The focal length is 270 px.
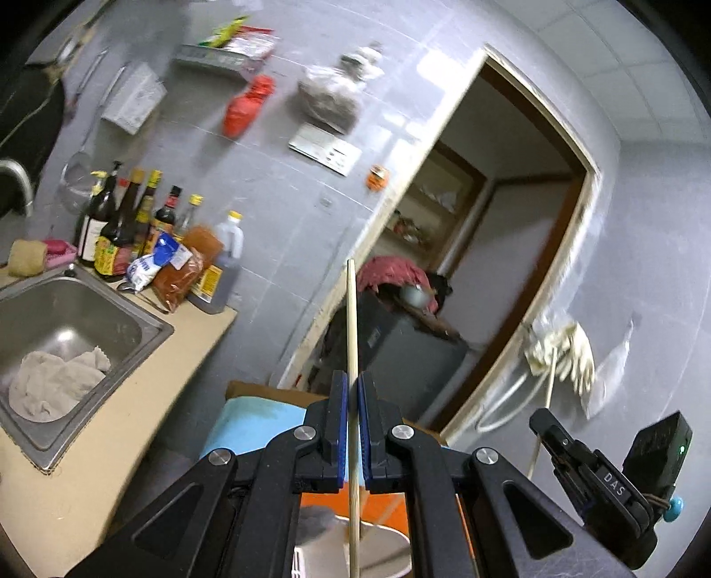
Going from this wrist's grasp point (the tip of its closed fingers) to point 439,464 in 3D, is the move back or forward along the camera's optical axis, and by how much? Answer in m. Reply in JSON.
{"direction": "back", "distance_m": 0.065}

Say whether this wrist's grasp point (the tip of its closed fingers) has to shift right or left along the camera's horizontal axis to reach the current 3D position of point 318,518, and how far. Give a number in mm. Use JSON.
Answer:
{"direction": "left", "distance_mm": 25}

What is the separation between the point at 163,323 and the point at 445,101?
0.951m

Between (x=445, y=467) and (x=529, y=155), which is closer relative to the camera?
(x=445, y=467)

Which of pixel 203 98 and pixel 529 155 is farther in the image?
pixel 529 155

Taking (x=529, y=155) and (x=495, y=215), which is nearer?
(x=529, y=155)

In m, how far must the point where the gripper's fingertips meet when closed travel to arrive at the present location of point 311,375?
1.813

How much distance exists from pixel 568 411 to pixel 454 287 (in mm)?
1259

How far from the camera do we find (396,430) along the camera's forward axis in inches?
3.24

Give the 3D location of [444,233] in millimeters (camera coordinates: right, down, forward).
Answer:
(743, -607, 2039)

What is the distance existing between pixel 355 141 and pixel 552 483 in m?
1.220

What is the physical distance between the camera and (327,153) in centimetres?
62.5

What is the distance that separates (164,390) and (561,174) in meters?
1.947

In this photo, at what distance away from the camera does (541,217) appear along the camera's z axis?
1215mm

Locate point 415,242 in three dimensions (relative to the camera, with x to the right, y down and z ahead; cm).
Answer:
(50.7, -53.0, 207.4)

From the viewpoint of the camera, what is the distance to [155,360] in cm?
38.4

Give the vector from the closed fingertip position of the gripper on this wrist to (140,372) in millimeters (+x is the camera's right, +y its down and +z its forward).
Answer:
(-340, 66, 208)

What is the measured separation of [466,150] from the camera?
1753 millimetres

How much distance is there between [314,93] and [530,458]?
4.270 ft

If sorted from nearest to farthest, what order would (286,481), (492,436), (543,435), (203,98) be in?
(286,481), (543,435), (203,98), (492,436)

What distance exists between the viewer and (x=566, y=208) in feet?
2.809

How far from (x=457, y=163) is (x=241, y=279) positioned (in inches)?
75.31

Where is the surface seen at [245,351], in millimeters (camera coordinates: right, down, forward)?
(-317, 126, 776)

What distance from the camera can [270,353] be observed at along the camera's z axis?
790mm

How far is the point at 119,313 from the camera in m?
0.415

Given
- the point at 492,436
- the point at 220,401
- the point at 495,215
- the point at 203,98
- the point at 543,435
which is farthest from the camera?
the point at 495,215

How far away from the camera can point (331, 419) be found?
8.8 cm
